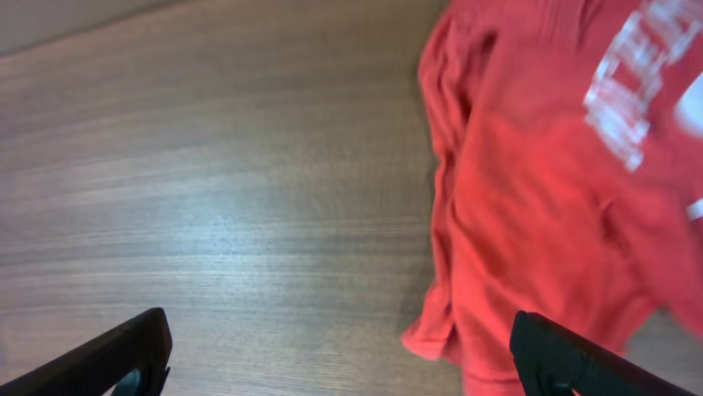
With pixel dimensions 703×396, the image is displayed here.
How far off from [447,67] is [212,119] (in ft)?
0.635

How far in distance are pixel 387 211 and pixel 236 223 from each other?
4.82 inches

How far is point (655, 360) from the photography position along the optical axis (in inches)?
7.81

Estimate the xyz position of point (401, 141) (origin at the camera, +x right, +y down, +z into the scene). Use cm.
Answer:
(3.8, -3.9, 25.2)

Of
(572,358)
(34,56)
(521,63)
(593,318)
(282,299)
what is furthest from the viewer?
(34,56)

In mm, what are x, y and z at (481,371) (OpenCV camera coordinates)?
(76, 98, 200)

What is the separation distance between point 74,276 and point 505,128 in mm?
393

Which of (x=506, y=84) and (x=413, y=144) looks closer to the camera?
(x=506, y=84)

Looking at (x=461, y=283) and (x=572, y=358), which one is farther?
(x=461, y=283)

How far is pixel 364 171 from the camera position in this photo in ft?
0.847

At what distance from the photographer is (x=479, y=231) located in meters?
0.214

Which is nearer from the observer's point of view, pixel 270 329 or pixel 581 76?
pixel 581 76

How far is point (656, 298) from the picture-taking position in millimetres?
198

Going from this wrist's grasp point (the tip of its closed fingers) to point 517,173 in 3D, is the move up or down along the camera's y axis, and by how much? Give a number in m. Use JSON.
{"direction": "up", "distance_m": 0.050}

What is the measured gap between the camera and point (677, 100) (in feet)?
0.637

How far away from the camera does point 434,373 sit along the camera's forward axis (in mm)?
232

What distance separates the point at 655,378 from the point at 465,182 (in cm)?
16.0

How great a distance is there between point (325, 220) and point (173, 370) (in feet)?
0.597

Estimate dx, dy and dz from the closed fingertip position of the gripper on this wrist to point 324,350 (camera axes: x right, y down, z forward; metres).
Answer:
(-0.017, 0.075, 0.161)

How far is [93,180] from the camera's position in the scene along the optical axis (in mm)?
337

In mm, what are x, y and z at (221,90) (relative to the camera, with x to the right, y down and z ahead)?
(-107, -90, 300)

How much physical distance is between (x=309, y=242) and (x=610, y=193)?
194mm

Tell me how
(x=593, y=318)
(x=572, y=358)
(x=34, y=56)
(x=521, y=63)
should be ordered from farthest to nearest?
(x=34, y=56), (x=521, y=63), (x=593, y=318), (x=572, y=358)

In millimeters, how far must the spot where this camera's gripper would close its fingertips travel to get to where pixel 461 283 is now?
135

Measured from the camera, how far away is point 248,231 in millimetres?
282

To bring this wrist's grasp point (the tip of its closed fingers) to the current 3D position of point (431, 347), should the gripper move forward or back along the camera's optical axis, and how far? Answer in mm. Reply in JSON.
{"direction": "forward", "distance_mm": 126}

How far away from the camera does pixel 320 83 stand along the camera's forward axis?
274 millimetres
